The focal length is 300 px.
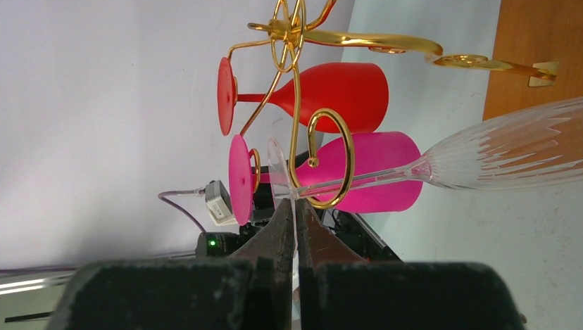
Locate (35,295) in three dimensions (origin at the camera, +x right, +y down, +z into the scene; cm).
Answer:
(-61.5, 31.3, 73.3)

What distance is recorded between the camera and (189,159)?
74.6cm

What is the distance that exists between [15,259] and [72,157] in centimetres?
30.2

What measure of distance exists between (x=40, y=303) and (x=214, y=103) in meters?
0.645

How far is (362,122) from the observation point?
319 mm

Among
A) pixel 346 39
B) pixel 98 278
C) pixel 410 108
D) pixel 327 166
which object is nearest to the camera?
pixel 98 278

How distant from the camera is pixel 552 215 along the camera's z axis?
33.1 centimetres

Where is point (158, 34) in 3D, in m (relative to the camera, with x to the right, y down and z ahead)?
(-0.264, -0.260, 0.603)

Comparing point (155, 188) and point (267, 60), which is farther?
point (155, 188)

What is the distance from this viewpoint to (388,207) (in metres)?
0.289

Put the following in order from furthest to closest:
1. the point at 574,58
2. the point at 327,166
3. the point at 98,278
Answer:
the point at 574,58 > the point at 327,166 > the point at 98,278

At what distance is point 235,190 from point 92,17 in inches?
20.21

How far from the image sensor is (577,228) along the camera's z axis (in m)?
0.312

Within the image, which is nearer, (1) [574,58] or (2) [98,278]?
(2) [98,278]

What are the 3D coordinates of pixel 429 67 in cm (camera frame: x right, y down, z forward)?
(22.3, -15.7, 48.3)

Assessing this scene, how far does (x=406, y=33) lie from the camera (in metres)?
0.529

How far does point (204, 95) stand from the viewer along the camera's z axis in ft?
2.258

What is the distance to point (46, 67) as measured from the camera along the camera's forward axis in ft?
1.852

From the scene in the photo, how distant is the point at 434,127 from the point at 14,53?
2.405ft

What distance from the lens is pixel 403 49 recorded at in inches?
8.54

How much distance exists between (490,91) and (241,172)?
33.1cm

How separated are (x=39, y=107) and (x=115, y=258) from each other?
16.53 inches

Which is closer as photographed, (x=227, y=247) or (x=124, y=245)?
(x=227, y=247)
